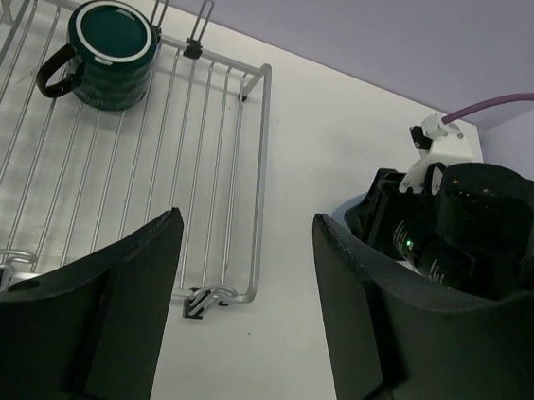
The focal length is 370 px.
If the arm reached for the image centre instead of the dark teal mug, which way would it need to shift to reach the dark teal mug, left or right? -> left
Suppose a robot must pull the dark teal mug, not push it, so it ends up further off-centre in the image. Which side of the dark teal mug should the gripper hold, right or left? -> left
